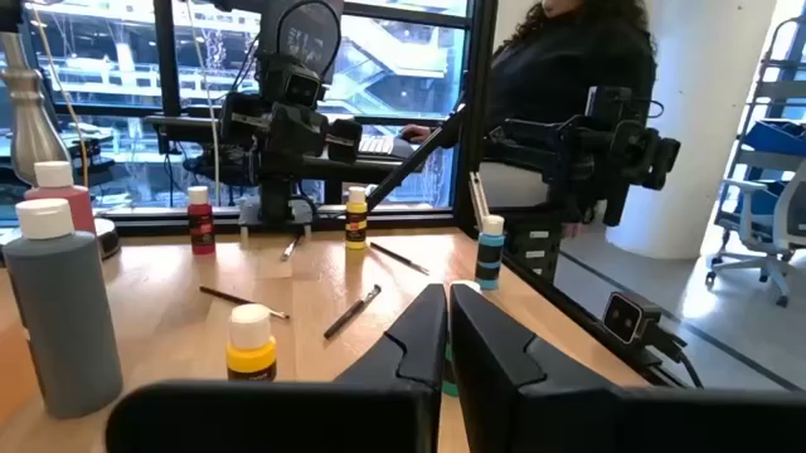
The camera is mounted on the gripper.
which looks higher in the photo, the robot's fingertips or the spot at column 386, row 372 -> the robot's fingertips
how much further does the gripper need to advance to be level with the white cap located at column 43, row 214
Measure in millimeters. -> 159 millimeters
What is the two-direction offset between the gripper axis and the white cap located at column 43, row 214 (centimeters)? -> left: 25.3 centimeters, down: 2.6 centimeters
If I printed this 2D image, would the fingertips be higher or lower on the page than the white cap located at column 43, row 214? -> lower
